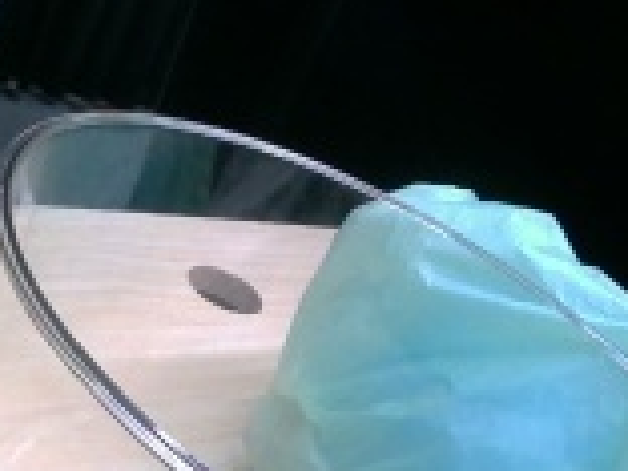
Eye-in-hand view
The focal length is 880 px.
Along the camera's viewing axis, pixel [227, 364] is 0.217 m out.
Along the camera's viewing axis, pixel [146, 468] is 0.106 m out.
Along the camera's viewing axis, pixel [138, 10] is 2.701 m out.
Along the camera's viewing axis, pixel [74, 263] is 0.183 m out.
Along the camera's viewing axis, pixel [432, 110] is 1.606 m out.
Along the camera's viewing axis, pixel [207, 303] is 0.212 m out.
